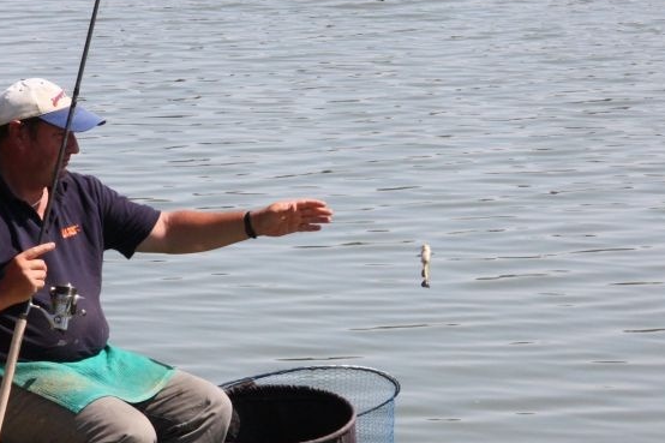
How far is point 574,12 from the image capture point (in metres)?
36.1

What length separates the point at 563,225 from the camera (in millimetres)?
20249

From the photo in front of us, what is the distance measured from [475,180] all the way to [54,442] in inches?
557

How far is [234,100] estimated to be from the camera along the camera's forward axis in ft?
92.3

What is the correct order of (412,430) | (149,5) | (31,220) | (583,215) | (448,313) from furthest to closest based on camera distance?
(149,5), (583,215), (448,313), (412,430), (31,220)

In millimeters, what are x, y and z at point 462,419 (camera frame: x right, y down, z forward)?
(565, 858, 14371)

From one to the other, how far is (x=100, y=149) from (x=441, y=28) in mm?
10774

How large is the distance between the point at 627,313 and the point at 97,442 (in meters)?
8.88

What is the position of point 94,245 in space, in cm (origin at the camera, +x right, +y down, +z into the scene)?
(-68, 7, 951)

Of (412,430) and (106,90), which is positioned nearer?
(412,430)

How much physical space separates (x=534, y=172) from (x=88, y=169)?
3.26 metres

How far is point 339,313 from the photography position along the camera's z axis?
17153 mm

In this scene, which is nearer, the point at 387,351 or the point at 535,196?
the point at 387,351

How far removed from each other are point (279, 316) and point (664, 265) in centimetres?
247

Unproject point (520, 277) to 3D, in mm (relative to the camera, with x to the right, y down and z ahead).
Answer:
(1033, 310, 18251)

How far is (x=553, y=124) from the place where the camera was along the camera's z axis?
84.9 feet

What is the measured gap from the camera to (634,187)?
859 inches

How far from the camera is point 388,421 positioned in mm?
10188

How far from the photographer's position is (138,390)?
28.9 ft

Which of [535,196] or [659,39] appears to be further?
[659,39]

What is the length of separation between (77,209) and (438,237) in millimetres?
10643

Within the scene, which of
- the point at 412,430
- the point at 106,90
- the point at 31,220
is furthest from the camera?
the point at 106,90

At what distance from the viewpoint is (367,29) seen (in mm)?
35221
